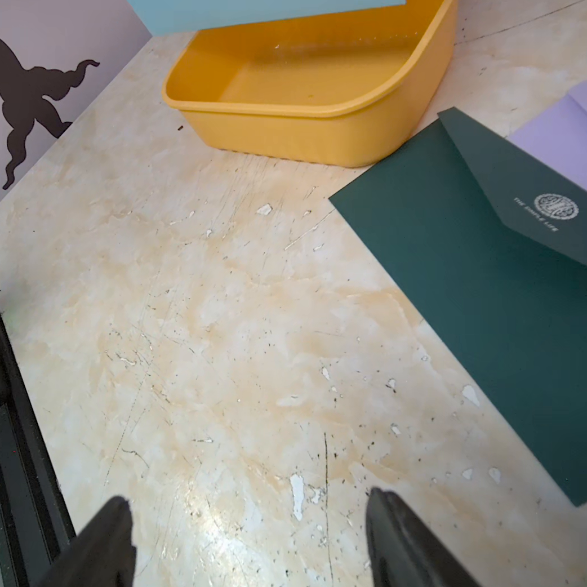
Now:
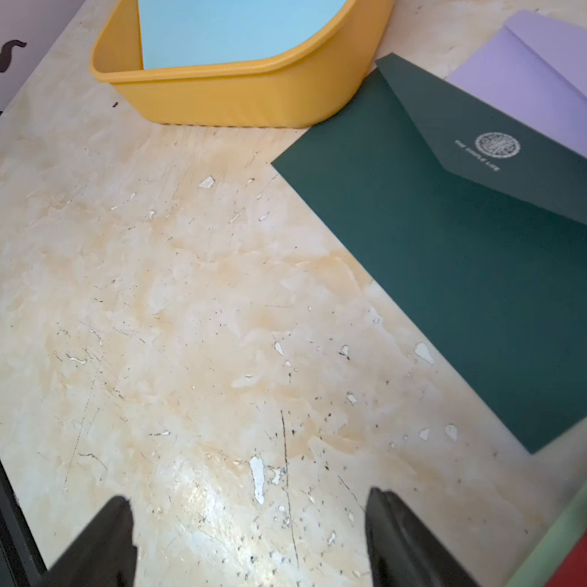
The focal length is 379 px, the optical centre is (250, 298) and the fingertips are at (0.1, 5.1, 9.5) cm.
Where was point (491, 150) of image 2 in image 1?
[550, 211]
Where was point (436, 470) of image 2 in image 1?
[477, 509]
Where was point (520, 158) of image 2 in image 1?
[579, 221]
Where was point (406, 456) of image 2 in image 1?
[447, 493]
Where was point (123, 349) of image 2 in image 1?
[172, 356]
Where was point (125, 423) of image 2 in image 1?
[169, 426]
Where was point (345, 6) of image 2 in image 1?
[408, 64]
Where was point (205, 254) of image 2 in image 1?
[259, 276]
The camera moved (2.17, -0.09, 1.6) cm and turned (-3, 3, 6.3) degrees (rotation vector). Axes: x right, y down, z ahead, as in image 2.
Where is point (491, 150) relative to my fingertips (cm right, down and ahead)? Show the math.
Match in image 1: (550, 211)
Lens distortion: small
Without the rotation = (550, 211) rotated by (3, -3, -6.3) degrees = (511, 163)
Parallax in x = 511 - 491 = 20 px
Pixels from centre = 511 - 250 = 261 px
Depth = (focal length * move right - pixels from centre * move ahead) / parallax = (379 * 2.17 - 261 * 1.6) / 20 = (822.43 - 417.6) / 20 = 404.83 / 20 = 20.2 cm
Right of the camera ~ 12.9 cm
Down from the camera ~ -7.3 cm
From the fingertips = (right, down, depth) - fingertips = (12.9, -7.3, 20.2) - (0.1, 5.1, 9.5) = (12.8, -12.4, 10.7) cm
Between the fingers? no
